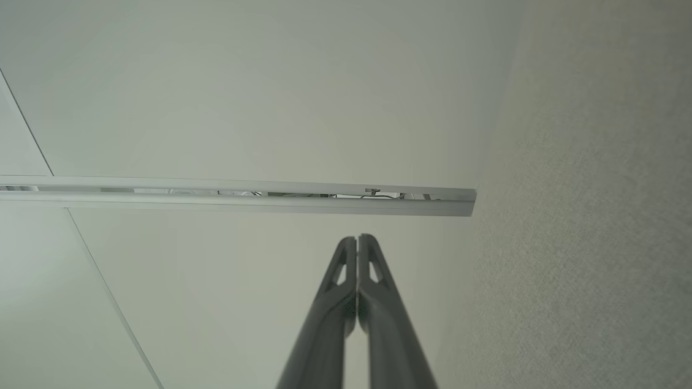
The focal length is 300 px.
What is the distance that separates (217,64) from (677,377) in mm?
691

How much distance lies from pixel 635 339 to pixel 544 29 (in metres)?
0.223

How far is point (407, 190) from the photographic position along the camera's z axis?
68.8 centimetres

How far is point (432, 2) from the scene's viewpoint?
540 millimetres

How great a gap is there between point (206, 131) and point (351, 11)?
36.7 cm

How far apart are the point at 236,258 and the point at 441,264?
524mm

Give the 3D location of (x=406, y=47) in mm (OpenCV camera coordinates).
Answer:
(111, -268, 570)

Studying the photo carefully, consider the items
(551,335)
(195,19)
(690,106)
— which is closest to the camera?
(690,106)

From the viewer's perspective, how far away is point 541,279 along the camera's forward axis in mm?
201

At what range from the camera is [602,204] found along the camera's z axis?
0.513ft

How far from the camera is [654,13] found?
0.135 metres

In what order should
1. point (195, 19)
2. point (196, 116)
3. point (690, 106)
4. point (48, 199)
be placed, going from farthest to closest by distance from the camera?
point (48, 199)
point (196, 116)
point (195, 19)
point (690, 106)

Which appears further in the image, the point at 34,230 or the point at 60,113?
the point at 34,230

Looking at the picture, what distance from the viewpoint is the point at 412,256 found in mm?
754

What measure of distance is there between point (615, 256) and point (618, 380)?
0.199 ft

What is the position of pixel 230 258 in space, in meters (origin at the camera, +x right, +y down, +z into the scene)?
(-0.296, 0.163, 0.770)

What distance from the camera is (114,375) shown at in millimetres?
984

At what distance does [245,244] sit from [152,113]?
13.52 inches

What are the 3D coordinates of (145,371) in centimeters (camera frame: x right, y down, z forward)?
(-67.0, 59.0, 96.6)

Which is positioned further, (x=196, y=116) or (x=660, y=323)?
(x=196, y=116)

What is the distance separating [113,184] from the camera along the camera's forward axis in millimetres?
703

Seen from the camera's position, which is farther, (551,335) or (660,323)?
(551,335)

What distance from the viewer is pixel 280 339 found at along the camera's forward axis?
2.889 ft
